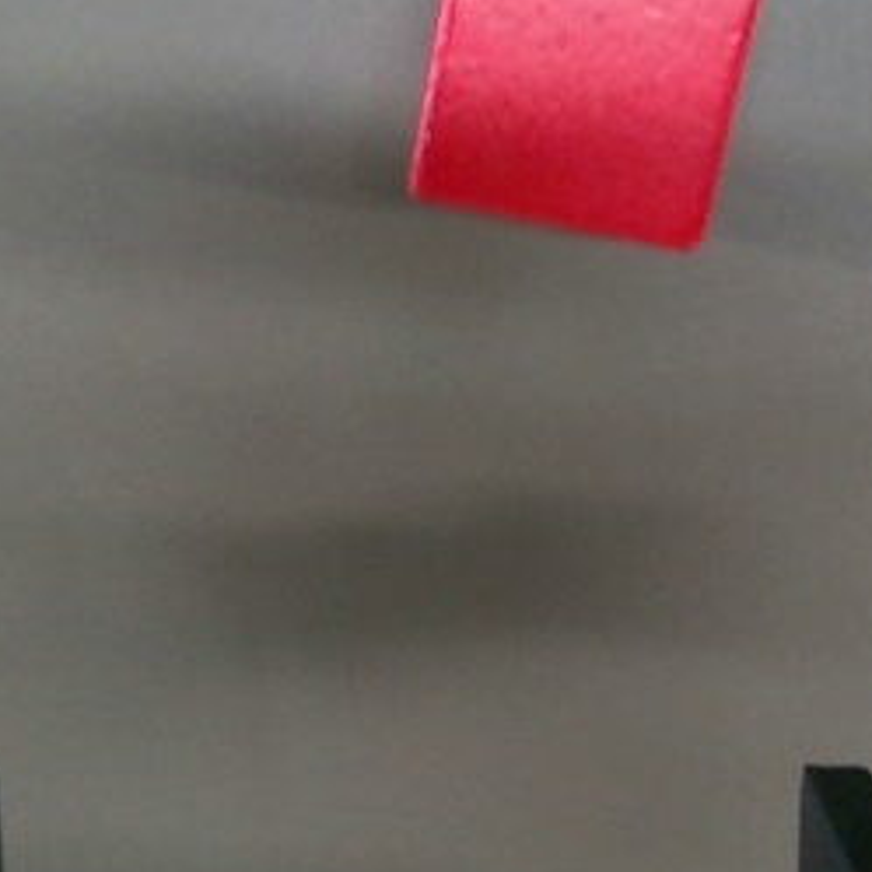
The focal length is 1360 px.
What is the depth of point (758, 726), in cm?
29.4
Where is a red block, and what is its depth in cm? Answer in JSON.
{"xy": [590, 57], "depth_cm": 21.5}
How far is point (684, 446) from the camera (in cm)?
28.0
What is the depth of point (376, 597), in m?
0.288
